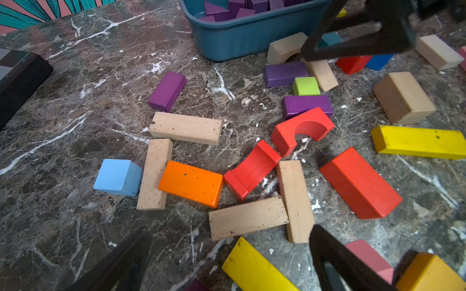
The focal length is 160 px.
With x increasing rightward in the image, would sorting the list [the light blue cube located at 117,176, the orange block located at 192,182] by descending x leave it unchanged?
no
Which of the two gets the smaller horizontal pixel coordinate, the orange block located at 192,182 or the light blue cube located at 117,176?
the light blue cube
